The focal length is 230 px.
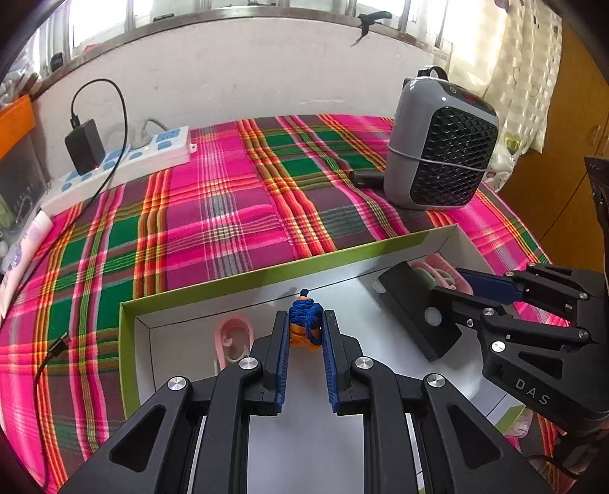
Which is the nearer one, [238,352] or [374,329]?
[238,352]

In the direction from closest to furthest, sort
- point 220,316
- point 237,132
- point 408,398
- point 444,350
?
point 408,398, point 444,350, point 220,316, point 237,132

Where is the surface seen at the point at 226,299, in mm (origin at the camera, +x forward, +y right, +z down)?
(127, -44, 23)

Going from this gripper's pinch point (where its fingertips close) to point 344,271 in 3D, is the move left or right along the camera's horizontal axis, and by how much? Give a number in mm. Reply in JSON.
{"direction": "right", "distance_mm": 25}

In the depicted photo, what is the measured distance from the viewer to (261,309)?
0.141 metres

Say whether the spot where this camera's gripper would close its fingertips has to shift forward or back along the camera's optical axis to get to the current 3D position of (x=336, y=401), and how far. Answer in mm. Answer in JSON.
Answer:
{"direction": "back", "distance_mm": 67}

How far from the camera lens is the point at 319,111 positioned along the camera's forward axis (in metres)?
0.424

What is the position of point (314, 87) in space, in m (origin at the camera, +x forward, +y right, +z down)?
(0.378, 0.020, -0.342)

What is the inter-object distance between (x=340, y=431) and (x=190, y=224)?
7.37 inches

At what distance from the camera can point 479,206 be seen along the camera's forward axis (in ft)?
0.817

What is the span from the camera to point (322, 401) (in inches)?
4.39

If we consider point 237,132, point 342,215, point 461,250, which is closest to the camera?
point 461,250

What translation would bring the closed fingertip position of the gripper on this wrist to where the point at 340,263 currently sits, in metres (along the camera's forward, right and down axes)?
(0.008, 0.021, -0.032)

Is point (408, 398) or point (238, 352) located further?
point (238, 352)

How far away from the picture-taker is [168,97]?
0.949 ft

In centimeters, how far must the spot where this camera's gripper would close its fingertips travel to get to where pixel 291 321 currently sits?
1.7

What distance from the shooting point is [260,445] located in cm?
9.3

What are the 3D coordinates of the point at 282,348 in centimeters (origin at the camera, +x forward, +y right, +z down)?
(8.7, -0.9, 3.5)

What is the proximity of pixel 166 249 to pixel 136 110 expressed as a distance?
0.342 metres

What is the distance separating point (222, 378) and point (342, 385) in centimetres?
4.0

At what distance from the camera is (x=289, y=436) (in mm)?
98

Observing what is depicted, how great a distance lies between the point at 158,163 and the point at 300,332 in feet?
0.836

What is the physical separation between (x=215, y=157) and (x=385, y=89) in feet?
1.425

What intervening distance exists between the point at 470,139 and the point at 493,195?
0.691ft

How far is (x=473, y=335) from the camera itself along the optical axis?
5.44 inches

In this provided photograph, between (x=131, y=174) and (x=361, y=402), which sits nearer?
(x=361, y=402)

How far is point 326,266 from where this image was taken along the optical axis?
13.6 centimetres
